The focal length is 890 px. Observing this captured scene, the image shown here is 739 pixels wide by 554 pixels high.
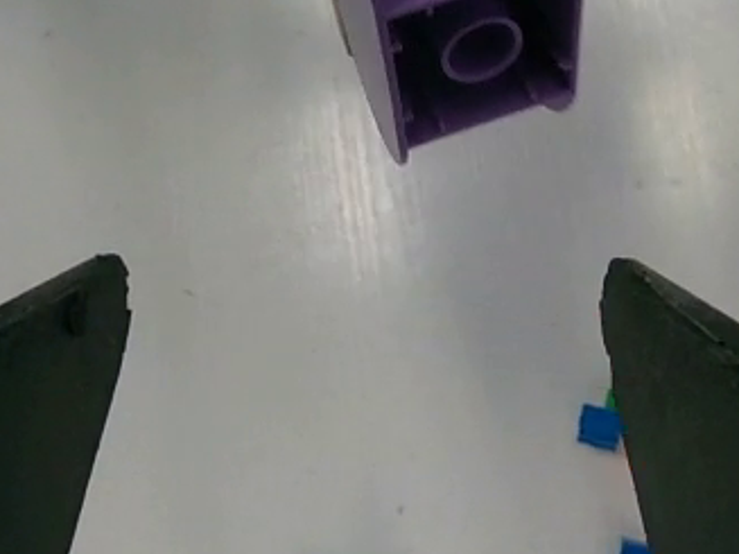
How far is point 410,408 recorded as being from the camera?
0.387 meters

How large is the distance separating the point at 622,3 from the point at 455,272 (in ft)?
0.449

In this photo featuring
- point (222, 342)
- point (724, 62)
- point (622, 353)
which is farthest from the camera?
point (222, 342)

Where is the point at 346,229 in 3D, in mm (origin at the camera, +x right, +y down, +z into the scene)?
(-10, -22, 400)

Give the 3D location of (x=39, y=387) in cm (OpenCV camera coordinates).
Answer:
(-4.2, 1.4, 11.7)

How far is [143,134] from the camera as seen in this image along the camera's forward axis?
43.5cm

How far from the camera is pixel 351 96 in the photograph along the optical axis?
40.3 cm

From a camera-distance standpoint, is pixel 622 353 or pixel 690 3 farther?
pixel 690 3

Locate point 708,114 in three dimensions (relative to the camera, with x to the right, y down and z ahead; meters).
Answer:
(0.140, -0.067, 0.357)

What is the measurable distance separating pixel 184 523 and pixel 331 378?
0.094m

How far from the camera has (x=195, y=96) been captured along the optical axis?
1.404 ft

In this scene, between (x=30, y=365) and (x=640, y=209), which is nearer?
(x=30, y=365)

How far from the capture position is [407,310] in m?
0.390

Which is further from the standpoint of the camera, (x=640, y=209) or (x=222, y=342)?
(x=222, y=342)

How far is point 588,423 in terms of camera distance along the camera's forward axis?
0.348 m

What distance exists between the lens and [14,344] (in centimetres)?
11.0

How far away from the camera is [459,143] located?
38.7 cm

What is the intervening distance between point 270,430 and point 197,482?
4.2 centimetres

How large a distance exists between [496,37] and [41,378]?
0.262 ft

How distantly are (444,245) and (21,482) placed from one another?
0.940 ft

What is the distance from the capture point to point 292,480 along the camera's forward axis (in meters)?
0.400

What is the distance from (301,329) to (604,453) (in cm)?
13.9

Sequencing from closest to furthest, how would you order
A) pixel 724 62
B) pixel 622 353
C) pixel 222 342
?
pixel 622 353, pixel 724 62, pixel 222 342
